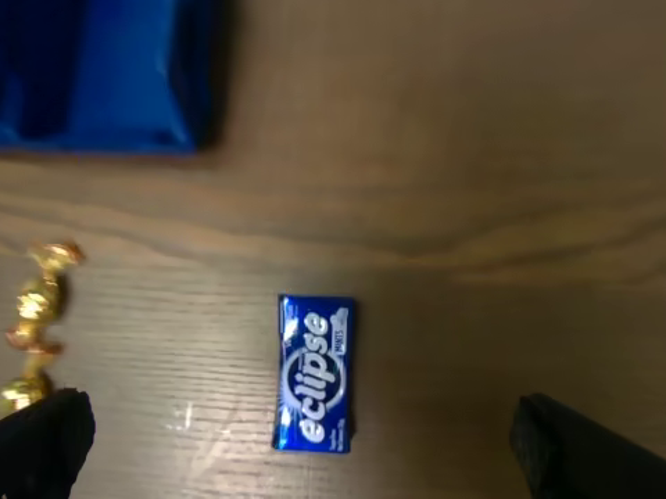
Planning a pinch grasp: is the blue mint box at x=312, y=430 narrower than the 1.8 inches finger gap? (Y/N)
=> Y
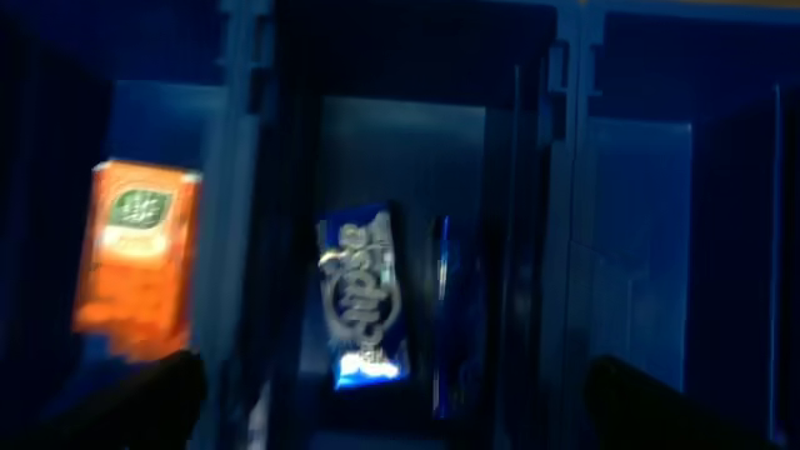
Planning a pinch grasp: is the blue packet at x=363, y=305 narrower than the 3 inches finger gap? (Y/N)
=> Y
